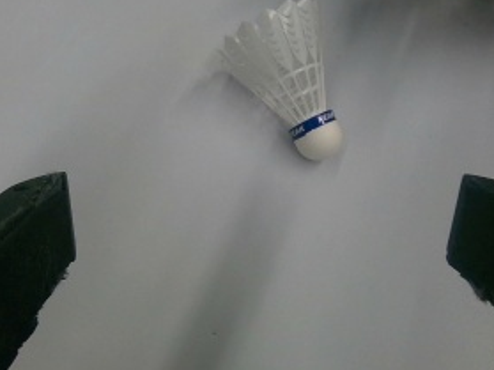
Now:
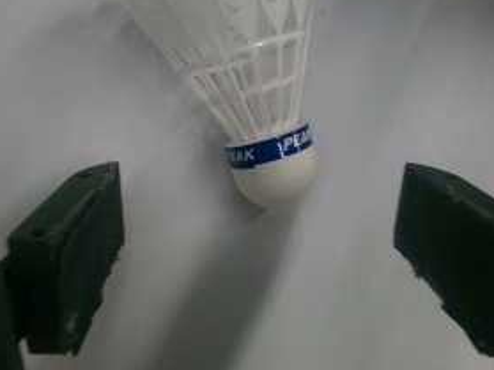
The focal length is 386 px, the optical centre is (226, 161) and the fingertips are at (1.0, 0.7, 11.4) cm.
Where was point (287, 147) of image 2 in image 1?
[321, 120]
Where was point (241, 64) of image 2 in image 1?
[289, 83]
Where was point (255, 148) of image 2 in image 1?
[304, 124]
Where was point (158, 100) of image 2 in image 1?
[249, 117]
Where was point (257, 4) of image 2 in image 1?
[291, 53]
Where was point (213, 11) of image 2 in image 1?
[271, 60]
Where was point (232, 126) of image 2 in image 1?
[290, 117]
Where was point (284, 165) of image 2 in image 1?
[321, 131]
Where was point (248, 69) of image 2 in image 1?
[293, 85]
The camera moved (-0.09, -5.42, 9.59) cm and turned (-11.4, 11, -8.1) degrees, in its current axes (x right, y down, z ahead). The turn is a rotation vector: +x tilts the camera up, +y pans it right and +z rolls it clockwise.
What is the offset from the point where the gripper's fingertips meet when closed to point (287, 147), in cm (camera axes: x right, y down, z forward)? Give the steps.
Match in image 1: (321, 120)
Lens distortion: small
Corrected for the turn = (321, 120) rotated by (11.4, -11, 8.1) degrees = (257, 51)
Disparity in y = 51 − 147 = -96 px
Pixels from centre = 51 − 161 = -110 px
Depth = (focal length × move down − pixels from centre × move ahead) ÷ disparity = (386 × (-5.42) − (-110) × 9.59) ÷ (-96) = (-2092.12 − (-1054.9)) ÷ (-96) = -1037.22 ÷ (-96) = 10.8 cm
Right of the camera = (x − centre x) × depth ÷ focal length = (287 − 226) × 10.8 ÷ 386 = 1.7 cm
Down from the camera = (y − centre y) × depth ÷ focal length = (147 − 161) × 10.8 ÷ 386 = -0.4 cm
From the fingertips = (right, down, depth) − fingertips = (1.7, -0.4, 10.8) − (1.0, 0.7, 11.4) = (0.7, -1.1, -0.6) cm
Between the fingers? maybe
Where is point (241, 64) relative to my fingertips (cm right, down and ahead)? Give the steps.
Match in image 1: (289, 83)
Lens distortion: small
Corrected for the turn = (289, 83) rotated by (11.4, -11, 8.1) degrees = (232, 6)
Disparity in y = 6 − 64 = -58 px
Pixels from centre = 6 − 161 = -155 px
Depth = (focal length × move down − pixels from centre × move ahead) ÷ disparity = (386 × (-5.42) − (-155) × 9.59) ÷ (-58) = (-2092.12 − (-1486.45)) ÷ (-58) = -605.67 ÷ (-58) = 10.4 cm
Right of the camera = (x − centre x) × depth ÷ focal length = (241 − 226) × 10.4 ÷ 386 = 0.4 cm
Down from the camera = (y − centre y) × depth ÷ focal length = (64 − 161) × 10.4 ÷ 386 = -2.6 cm
From the fingertips = (right, down, depth) − fingertips = (0.4, -2.6, 10.4) − (1.0, 0.7, 11.4) = (-0.6, -3.3, -1.0) cm
Between the fingers? no
